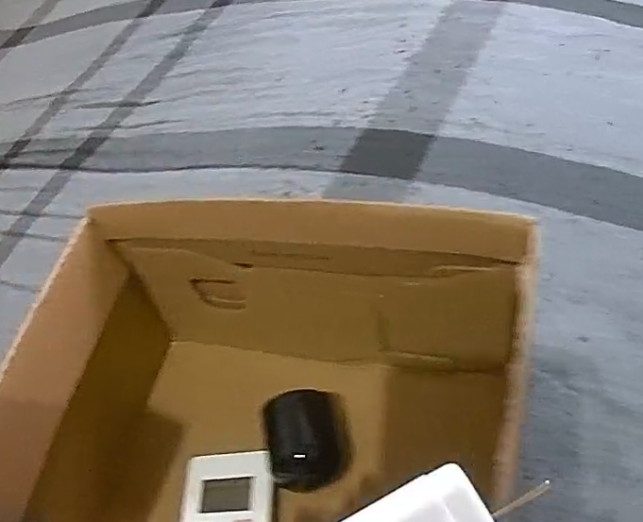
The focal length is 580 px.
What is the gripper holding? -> It doesn't appear to be holding anything that can be seen.
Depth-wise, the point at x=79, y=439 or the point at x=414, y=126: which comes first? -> The point at x=79, y=439
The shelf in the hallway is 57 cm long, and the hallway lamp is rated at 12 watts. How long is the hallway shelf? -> The hallway shelf is 57 cm long.
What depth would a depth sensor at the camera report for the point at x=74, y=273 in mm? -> Roughly 271 mm
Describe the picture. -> An open cardboard box on a grey striped cloth holds a black rounded object and a small white device with a grey screen, with a white piece partly in view at the bottom edge.
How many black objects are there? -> Just one
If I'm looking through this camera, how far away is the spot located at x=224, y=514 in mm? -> Roughly 259 mm
